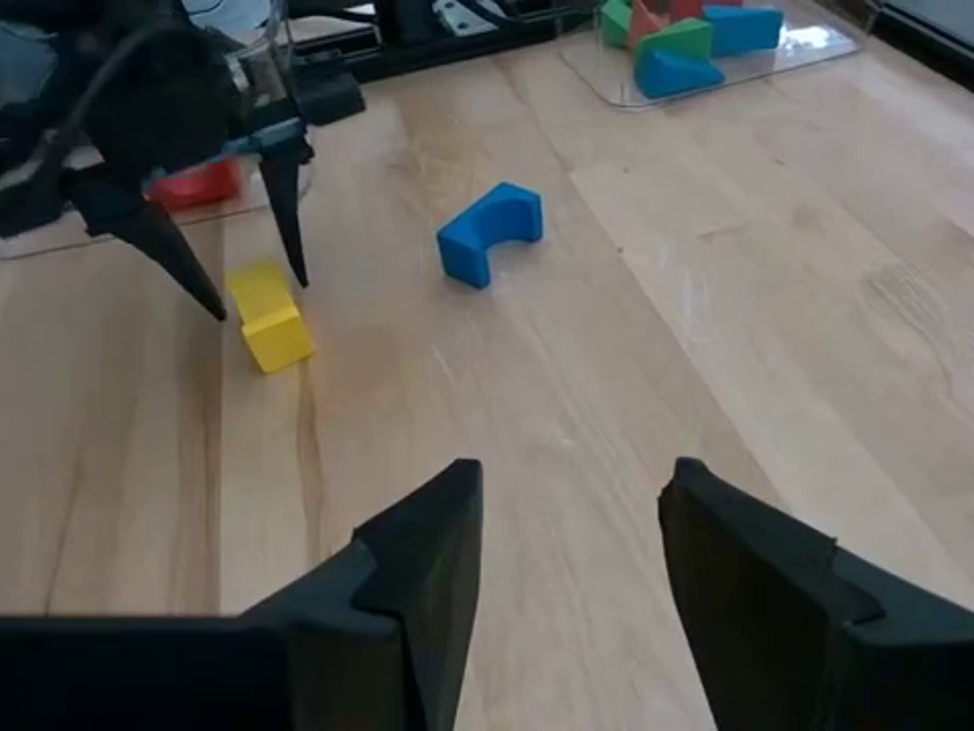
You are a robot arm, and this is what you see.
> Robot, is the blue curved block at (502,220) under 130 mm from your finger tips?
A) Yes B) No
B) No
